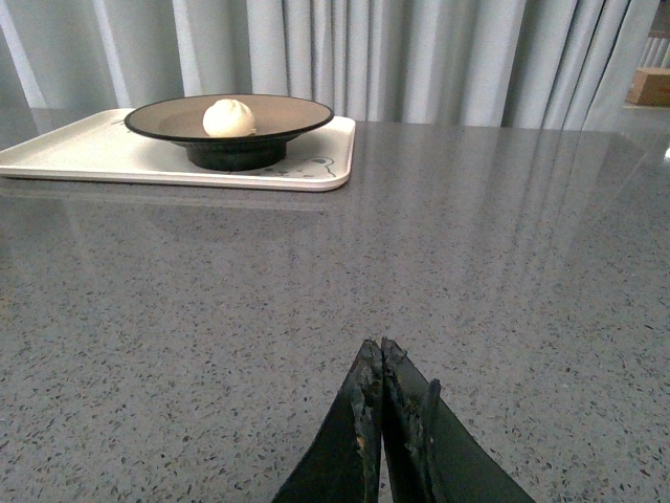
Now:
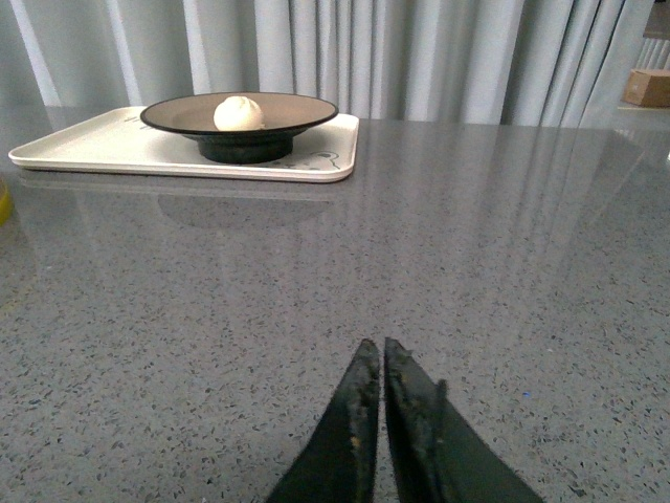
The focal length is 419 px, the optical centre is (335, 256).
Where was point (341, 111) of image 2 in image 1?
[337, 113]
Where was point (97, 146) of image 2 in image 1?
[81, 151]
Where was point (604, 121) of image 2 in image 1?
[608, 122]
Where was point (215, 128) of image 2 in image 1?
[204, 133]
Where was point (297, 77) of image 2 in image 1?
[291, 77]
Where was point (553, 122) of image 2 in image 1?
[555, 124]
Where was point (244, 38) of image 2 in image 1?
[236, 37]
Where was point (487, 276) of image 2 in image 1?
[493, 297]
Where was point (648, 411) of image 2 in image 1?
out of view
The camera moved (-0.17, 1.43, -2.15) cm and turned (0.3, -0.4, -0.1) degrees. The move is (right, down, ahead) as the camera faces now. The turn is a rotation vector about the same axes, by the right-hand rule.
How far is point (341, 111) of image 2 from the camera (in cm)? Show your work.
Same point in image 1: (337, 113)
Lens distortion: small
With the camera's turn undone = (337, 113) rotated by (-0.3, 0.4, 0.1) degrees = (340, 115)
Disparity in y = 115 − 111 = 4 px, too small to triangulate
Depth ≈ 70.5 cm
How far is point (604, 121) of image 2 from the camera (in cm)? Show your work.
Same point in image 1: (608, 122)
Lens distortion: small
With the camera's turn undone = (608, 122) rotated by (-0.3, 0.4, 0.1) degrees = (612, 124)
Disparity in x = 612 − 604 = 8 px, too small to triangulate
Depth ≈ 67.9 cm
